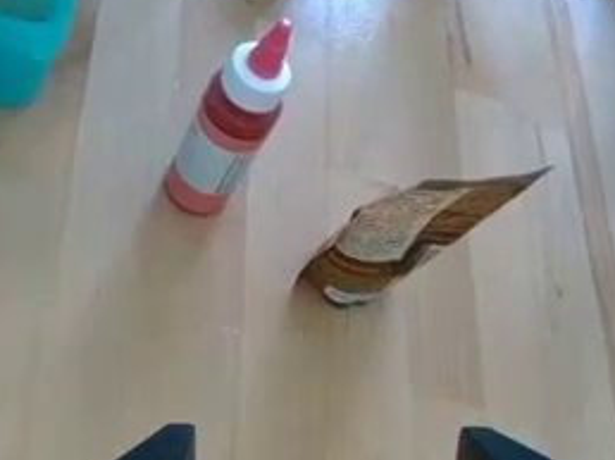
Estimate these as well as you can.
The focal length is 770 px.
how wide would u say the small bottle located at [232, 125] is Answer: 3.3 centimeters
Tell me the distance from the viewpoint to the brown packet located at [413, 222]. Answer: 35.0 centimeters
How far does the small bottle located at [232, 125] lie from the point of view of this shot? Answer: 33.7 centimeters
